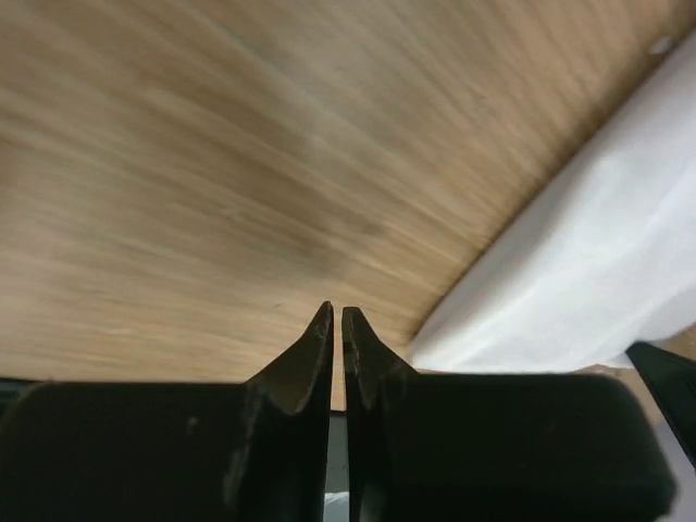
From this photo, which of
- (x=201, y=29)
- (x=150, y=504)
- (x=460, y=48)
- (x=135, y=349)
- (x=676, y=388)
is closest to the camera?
(x=150, y=504)

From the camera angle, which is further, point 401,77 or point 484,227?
point 484,227

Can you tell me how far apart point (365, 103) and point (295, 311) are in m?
0.09

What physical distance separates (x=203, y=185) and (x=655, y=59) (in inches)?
5.63

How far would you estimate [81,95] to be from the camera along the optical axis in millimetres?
90

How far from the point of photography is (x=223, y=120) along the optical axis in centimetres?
10.4

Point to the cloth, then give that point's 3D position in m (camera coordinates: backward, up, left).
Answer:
(587, 250), at (-0.182, 0.005, -0.103)

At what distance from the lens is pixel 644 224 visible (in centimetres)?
18.1

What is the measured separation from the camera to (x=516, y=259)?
0.590 feet

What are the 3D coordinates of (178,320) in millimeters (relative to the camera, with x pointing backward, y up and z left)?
(-151, -20, 60)

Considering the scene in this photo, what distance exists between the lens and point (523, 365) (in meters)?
0.25

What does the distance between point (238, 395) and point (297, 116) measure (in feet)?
0.28

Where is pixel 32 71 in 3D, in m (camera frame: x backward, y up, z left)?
(-0.085, 0.039, 0.064)

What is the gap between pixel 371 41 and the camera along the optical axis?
0.10m

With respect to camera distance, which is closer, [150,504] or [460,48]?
[150,504]

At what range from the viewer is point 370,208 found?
5.53 inches

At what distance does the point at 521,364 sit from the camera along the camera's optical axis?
24.6cm

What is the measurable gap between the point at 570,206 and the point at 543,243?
0.02 meters
